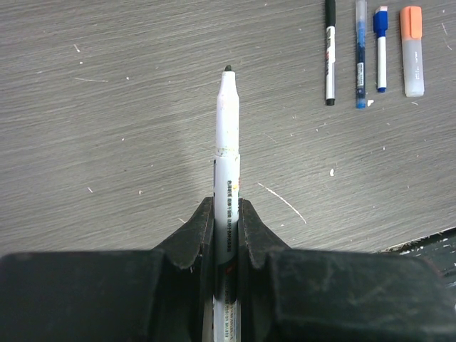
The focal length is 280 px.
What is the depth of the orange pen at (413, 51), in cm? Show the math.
Actual size ≈ 2.3 cm
Edge pixels: (403, 51), (421, 51)
Size in the image = 421 − 403 = 18 px
Depth = focal length × actual size ÷ size in the image = 280 × 2.3 ÷ 18 = 35.8 cm
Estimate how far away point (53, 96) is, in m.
0.319
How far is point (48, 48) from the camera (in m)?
0.320
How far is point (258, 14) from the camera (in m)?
0.350
